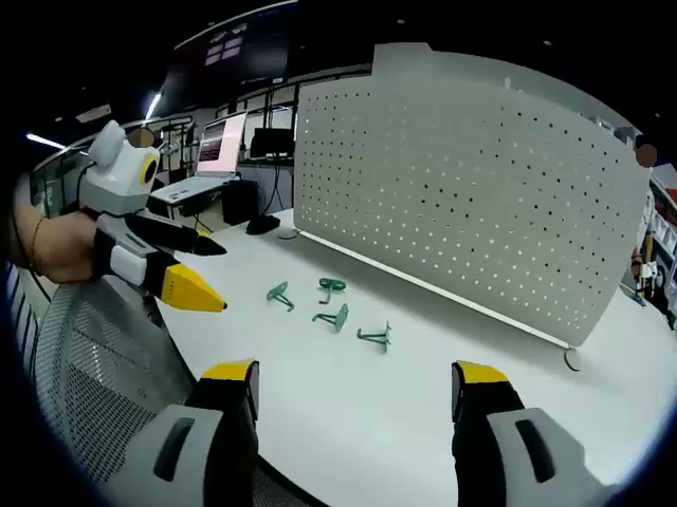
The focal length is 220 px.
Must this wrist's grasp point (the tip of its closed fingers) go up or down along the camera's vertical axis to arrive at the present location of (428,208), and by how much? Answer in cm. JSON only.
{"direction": "up", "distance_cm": 13.9}

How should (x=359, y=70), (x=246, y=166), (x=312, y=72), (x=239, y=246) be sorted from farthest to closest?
(x=312, y=72) > (x=359, y=70) > (x=246, y=166) > (x=239, y=246)

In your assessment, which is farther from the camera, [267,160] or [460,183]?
[267,160]

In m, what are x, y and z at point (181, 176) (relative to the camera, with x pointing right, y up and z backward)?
(-3.352, 1.629, -3.249)

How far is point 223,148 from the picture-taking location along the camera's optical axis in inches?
25.05

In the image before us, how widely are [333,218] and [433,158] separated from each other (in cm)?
24.5

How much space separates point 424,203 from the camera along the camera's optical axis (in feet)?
1.138

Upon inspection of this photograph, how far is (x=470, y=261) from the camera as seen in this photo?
33.2cm

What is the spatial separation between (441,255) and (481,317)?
0.132 metres

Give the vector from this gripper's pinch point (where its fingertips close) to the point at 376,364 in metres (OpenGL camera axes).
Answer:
(0.018, -0.071, -0.119)

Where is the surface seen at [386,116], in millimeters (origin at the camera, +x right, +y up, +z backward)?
(60, 245, -324)

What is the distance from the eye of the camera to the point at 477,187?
0.285 meters

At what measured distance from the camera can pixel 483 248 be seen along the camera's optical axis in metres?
0.311

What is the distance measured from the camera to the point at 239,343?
0.247 metres

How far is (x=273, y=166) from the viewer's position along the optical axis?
7.370 ft

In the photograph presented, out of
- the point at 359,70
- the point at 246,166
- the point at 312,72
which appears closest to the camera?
the point at 246,166

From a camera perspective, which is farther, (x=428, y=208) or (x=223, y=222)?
(x=223, y=222)

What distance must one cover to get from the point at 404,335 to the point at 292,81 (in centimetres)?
501.5

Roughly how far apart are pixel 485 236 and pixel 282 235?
0.450m

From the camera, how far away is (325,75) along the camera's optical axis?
3.082 metres

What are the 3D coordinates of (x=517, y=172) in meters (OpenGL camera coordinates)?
(0.238, 0.124, -0.237)

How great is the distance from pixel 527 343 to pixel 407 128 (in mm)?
411

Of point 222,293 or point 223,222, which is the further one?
point 223,222

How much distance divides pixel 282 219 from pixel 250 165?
7.565ft

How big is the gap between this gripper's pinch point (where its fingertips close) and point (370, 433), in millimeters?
121

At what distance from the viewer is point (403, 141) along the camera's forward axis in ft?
1.068

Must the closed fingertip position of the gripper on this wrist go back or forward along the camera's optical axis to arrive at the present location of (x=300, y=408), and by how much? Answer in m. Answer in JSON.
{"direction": "forward", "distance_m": 0.059}
